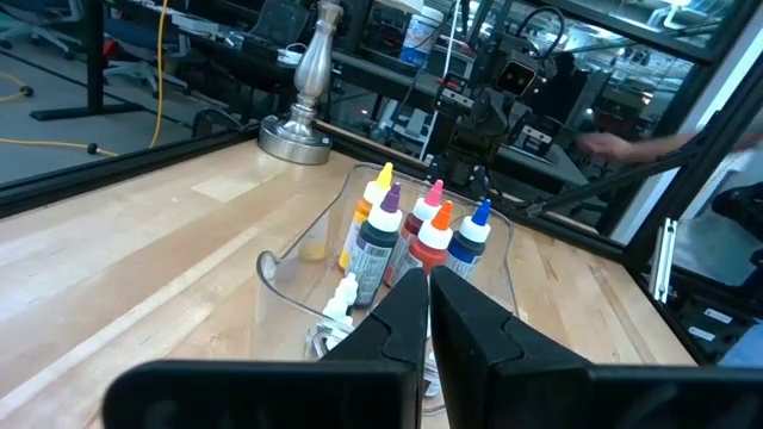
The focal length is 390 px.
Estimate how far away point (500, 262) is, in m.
0.556
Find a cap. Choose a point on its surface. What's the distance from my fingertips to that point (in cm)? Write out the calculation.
Where the fingertips would meet: pixel (421, 285), depth ≈ 11.0 cm
Cap: pixel (377, 186), depth ≈ 37.0 cm
Forward = object depth - fingertip depth = 37.0 - 11.0 = 26.0 cm
Right of the fingertips ≈ -1.8 cm
Down from the fingertips ≈ -4.9 cm
Distance = √(forward² + right² + down²) = √(26.0² + (-1.8)² + (-4.9)²) = 26.5 cm
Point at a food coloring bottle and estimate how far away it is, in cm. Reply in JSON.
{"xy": [427, 203], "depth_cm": 37.8}
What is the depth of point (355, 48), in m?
1.278
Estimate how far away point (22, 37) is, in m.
3.675
